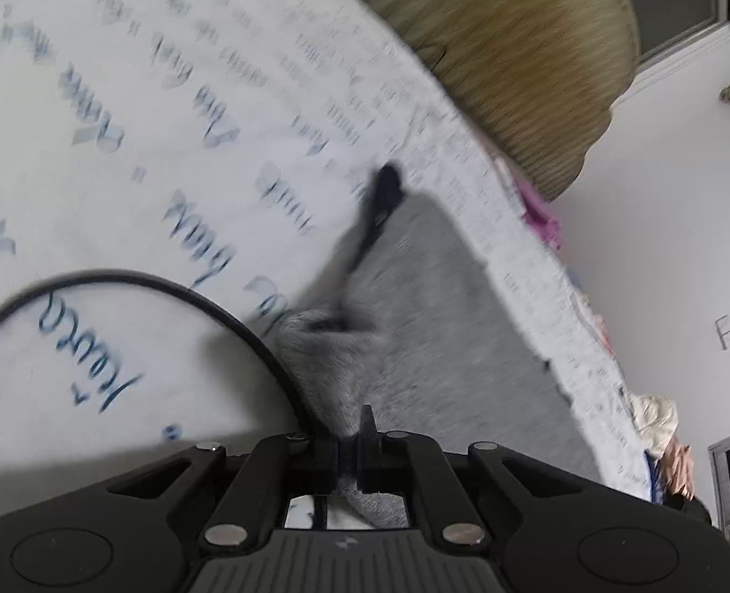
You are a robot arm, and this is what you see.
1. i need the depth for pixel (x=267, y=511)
65 millimetres
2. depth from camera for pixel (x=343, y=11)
504 millimetres
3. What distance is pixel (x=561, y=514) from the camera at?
59 millimetres
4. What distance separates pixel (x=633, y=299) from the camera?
1824 millimetres
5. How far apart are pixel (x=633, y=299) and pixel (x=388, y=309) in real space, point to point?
2156 millimetres
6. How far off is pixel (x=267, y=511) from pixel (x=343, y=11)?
647 millimetres
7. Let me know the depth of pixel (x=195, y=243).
143 millimetres
